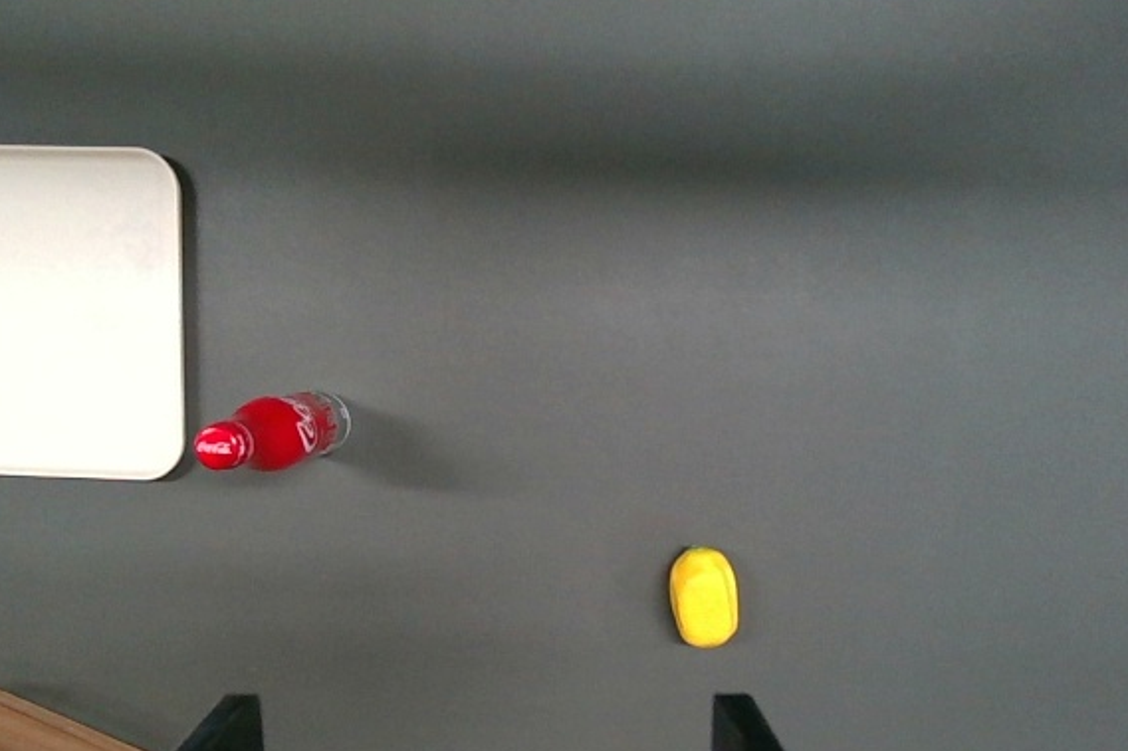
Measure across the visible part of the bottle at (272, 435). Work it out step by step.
Physical size ≈ 5.2 cm
Edges: (267, 396), (277, 471)
Size in pixels = √((277 - 267)² + (471 - 396)²) = 76 px
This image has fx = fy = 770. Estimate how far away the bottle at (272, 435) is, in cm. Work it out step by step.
Distance from the camera = focal length × physical size / size in pixels = 770 × 5.2 / 76 = 52.7 cm
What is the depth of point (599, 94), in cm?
58.9
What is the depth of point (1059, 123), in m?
0.579
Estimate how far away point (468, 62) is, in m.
0.590
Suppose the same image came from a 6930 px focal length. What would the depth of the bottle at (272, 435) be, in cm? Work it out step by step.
Distance from the camera = focal length × physical size / size in pixels = 6930 × 5.2 / 76 = 474.2 cm
